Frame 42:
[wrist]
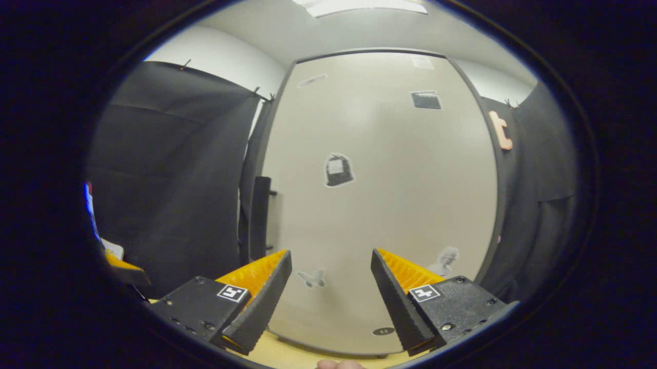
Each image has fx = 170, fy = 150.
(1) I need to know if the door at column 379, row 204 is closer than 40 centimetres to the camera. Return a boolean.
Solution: true
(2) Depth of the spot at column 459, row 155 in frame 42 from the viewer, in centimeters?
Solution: 17.3 centimetres
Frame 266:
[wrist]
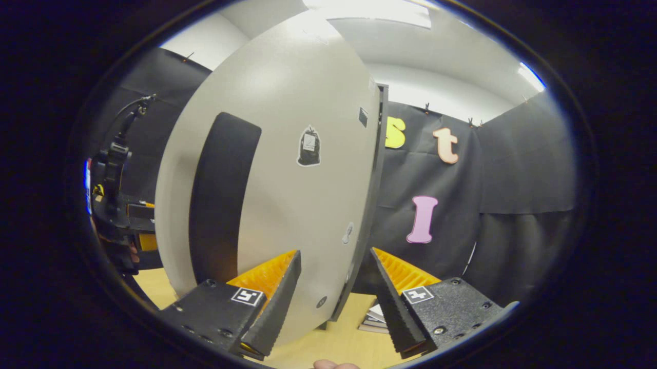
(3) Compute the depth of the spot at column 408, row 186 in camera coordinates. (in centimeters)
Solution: 89.1 centimetres
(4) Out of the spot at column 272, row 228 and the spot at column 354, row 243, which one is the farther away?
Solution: the spot at column 354, row 243
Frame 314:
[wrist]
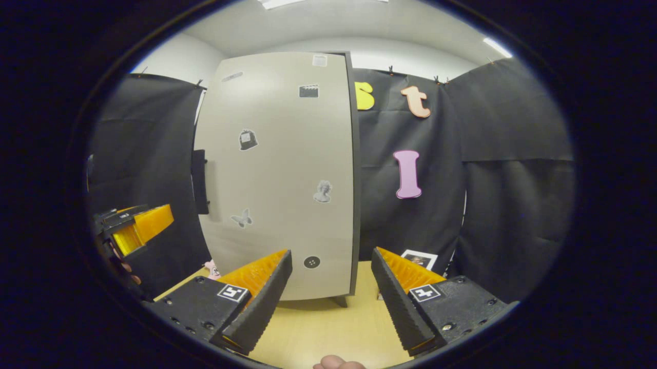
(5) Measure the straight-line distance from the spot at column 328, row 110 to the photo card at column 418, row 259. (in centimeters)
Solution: 67.8 centimetres
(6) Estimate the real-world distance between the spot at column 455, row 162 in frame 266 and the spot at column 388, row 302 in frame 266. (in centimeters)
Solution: 111.9 centimetres
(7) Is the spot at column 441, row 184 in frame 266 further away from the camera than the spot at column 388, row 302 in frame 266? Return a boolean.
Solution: true
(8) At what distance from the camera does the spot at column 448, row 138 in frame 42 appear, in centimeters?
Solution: 18.2 centimetres
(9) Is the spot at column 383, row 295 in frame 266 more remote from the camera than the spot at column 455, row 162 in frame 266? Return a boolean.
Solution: false
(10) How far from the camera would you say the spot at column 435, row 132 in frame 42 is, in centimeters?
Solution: 19.0 centimetres
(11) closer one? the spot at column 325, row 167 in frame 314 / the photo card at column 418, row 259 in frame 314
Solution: the spot at column 325, row 167 in frame 314
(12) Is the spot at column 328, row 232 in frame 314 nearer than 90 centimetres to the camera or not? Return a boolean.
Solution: true
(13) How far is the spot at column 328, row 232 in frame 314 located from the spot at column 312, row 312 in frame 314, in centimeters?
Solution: 37.9 centimetres
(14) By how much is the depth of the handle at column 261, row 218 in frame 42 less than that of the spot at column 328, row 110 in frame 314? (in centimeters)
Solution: 12.3 centimetres
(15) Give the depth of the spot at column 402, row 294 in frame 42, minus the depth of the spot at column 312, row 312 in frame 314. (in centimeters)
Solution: -33.9 centimetres
